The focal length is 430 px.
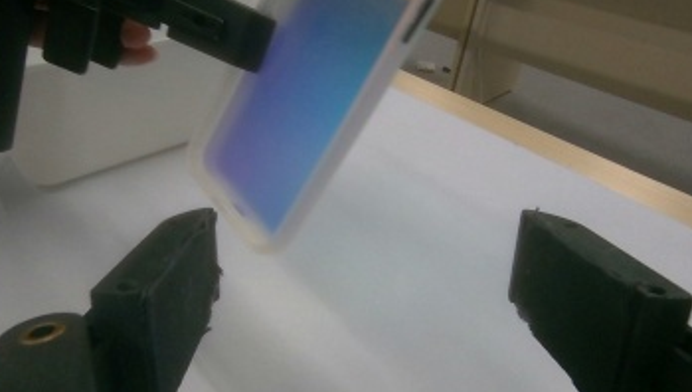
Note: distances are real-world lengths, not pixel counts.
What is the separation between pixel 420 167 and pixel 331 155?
0.24 metres

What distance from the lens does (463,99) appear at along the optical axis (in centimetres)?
56.0

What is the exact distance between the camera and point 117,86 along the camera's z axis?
30.2 centimetres

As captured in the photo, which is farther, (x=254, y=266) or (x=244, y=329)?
(x=254, y=266)

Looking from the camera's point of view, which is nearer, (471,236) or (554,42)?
(471,236)

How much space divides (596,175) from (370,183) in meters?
0.24

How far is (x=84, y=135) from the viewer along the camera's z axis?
304mm

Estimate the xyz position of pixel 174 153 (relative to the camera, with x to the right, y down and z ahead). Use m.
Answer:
(-0.146, -0.036, 0.361)

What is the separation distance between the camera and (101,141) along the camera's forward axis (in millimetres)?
315

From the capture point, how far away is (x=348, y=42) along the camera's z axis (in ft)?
0.52

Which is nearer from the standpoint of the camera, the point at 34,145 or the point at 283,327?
the point at 283,327

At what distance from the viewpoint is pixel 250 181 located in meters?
0.18

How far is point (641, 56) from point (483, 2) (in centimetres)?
55.0

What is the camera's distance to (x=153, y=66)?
0.31 metres

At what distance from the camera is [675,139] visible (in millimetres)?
1919

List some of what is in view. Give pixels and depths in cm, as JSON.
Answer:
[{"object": "case", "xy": [313, 96], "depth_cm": 16.5}, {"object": "white bin", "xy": [93, 125], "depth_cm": 30.5}]

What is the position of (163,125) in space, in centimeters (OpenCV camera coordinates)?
(-15.0, -5.7, 34.5)

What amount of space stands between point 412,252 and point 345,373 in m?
0.10
